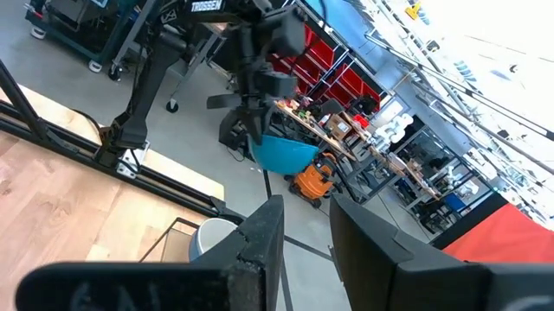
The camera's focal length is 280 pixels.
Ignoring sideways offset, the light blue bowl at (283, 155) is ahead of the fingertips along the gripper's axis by 0.41 m.
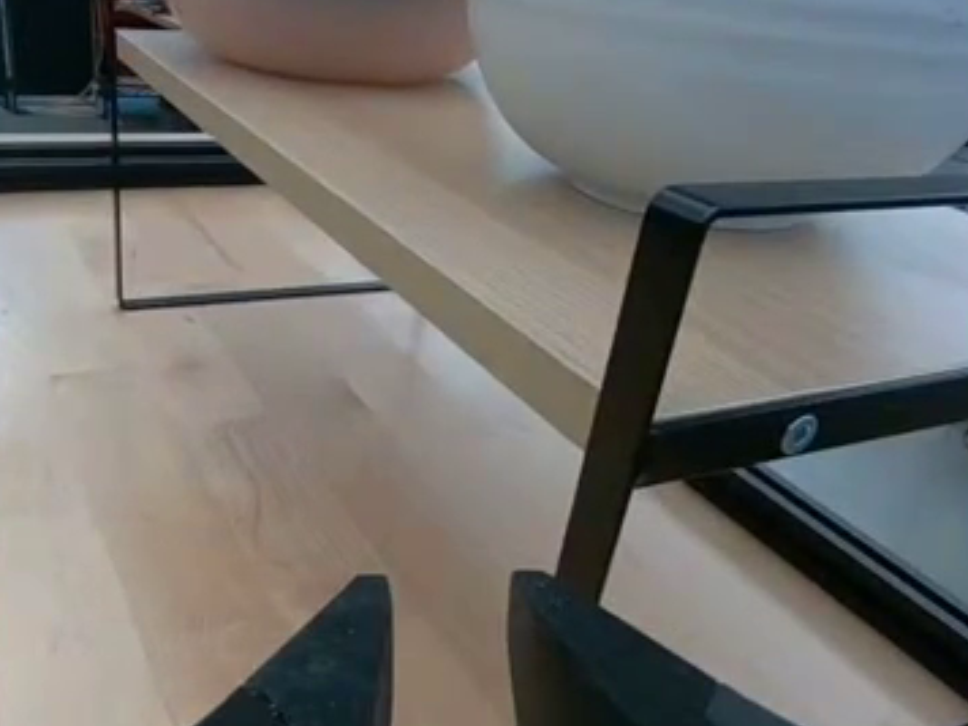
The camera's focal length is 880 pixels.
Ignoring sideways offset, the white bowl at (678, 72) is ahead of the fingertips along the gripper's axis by 0.12 m.
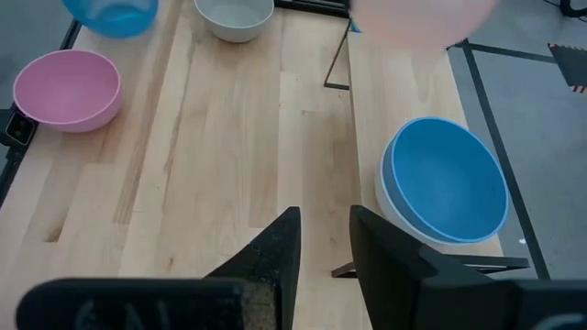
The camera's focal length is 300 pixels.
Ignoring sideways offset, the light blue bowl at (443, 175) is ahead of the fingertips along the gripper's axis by 0.27 m.
